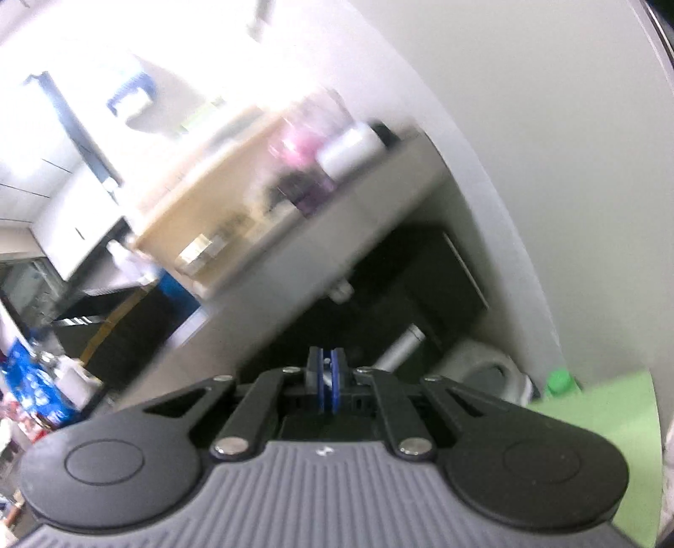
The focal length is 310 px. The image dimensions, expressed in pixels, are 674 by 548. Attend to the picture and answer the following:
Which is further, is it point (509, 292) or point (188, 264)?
point (509, 292)

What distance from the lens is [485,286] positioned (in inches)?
21.87

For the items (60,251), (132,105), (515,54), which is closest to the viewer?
(515,54)

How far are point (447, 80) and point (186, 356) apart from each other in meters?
0.444

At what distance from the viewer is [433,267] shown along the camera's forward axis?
510mm

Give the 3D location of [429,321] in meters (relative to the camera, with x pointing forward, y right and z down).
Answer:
(0.515, 0.180, 0.070)

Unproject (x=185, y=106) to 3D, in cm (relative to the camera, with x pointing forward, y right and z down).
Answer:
(75.8, -41.2, -51.5)

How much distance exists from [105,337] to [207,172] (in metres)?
0.319

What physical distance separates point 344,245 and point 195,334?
20.6 cm

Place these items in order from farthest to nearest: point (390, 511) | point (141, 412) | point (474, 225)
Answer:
1. point (474, 225)
2. point (141, 412)
3. point (390, 511)

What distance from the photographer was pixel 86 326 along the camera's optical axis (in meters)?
0.384

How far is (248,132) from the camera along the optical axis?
0.499m

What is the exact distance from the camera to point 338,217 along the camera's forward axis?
372mm

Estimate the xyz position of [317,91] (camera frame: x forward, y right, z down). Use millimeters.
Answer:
(487, -14, -338)

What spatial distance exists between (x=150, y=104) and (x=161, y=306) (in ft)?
2.131

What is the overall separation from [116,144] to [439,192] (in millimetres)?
905

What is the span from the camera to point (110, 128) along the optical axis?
71.3cm

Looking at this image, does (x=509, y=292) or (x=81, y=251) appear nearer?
(x=509, y=292)

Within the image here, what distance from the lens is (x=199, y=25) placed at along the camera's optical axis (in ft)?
1.924

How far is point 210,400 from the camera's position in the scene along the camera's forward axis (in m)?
0.075

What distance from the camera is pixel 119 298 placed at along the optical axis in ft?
1.772

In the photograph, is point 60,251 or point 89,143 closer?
point 89,143

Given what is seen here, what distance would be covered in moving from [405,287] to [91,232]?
295.8 centimetres
